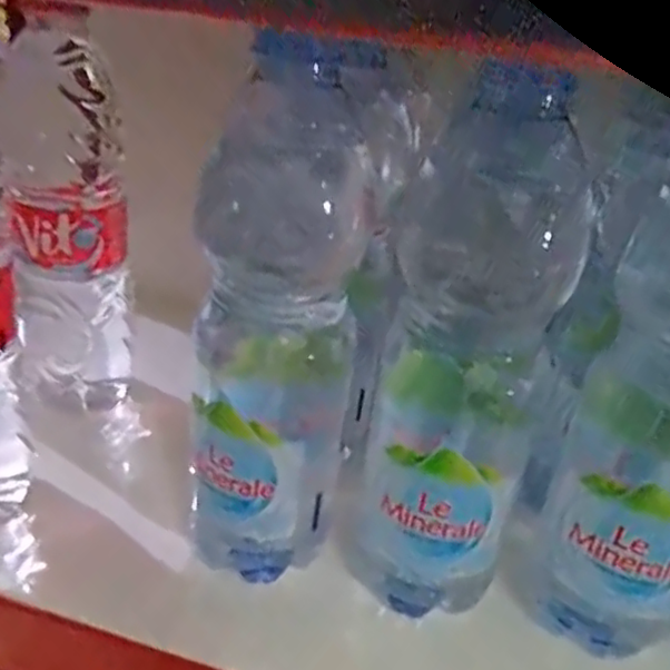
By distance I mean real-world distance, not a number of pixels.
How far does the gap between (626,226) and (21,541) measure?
0.295 meters

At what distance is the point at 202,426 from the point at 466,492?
11.1 cm

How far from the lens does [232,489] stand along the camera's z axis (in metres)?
0.288

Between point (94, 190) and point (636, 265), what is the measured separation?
0.839 feet

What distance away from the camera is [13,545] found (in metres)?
0.321

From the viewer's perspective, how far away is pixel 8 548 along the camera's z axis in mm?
318

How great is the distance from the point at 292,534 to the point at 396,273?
122 millimetres

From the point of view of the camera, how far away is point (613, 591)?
11.04 inches

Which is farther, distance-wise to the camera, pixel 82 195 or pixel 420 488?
pixel 82 195

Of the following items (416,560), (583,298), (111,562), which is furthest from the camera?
(111,562)

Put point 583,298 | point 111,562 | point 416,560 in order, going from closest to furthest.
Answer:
point 583,298, point 416,560, point 111,562

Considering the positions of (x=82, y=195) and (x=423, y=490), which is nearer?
(x=423, y=490)

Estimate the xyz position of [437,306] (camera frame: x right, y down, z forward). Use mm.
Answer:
(40, -11, 273)

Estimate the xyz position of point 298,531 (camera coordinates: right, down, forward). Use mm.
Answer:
(-16, 85, 302)

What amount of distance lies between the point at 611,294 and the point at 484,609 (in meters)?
0.167

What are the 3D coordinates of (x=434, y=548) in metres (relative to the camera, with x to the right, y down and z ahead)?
(0.041, 0.087, 0.285)

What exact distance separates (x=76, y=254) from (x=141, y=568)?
6.48 inches

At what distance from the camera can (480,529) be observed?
0.914ft

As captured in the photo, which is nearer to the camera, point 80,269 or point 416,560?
point 416,560

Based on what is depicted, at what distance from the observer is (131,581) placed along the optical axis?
0.346 meters

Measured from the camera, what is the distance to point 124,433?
1.360 ft

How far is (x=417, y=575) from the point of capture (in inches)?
11.66

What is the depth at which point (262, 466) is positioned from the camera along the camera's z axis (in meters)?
0.279
